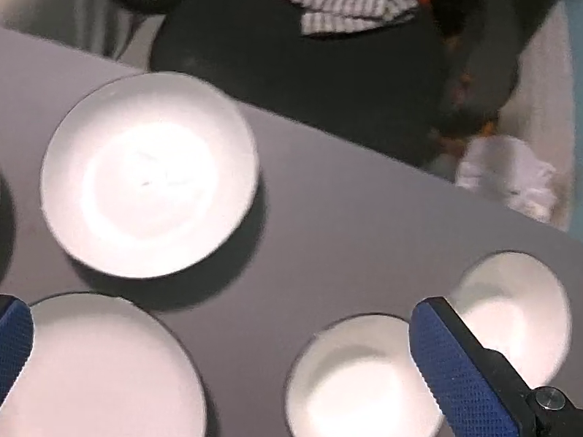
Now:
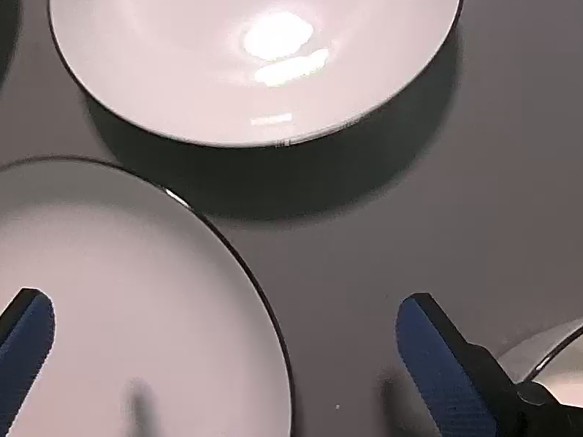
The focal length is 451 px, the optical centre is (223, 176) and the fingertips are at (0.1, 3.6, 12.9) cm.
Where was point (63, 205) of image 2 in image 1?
[71, 318]
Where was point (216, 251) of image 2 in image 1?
[155, 328]
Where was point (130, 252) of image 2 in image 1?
[110, 336]
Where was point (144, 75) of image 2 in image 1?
[102, 243]
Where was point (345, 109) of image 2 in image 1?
[204, 250]
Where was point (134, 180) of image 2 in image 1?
[109, 300]
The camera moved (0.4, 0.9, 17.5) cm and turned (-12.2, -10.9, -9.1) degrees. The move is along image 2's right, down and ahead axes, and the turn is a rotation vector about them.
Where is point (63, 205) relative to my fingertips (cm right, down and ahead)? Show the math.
Same point in image 1: (71, 318)
Lens distortion: too large to triangulate
Depth by eye ≈ 16.4 cm
Right of the camera ≈ -6.1 cm
Down from the camera ≈ 1.1 cm
Offset = (right, down, depth) - fingertips = (-6.1, 1.1, 16.4) - (0.1, 3.6, 12.9) = (-6.2, -2.5, 3.5) cm
Between the fingers? no
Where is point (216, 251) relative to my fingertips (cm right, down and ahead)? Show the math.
Same point in image 1: (155, 328)
Lens distortion: too large to triangulate
Depth by eye ≈ 14.1 cm
Right of the camera = (x - centre x) * depth / focal length = (216 - 223) * 14.1 / 451 = -0.2 cm
Down from the camera = (y - centre y) * depth / focal length = (251 - 176) * 14.1 / 451 = 2.3 cm
Offset = (right, down, depth) - fingertips = (-0.2, 2.3, 14.1) - (0.1, 3.6, 12.9) = (-0.3, -1.3, 1.2) cm
Between the fingers? maybe
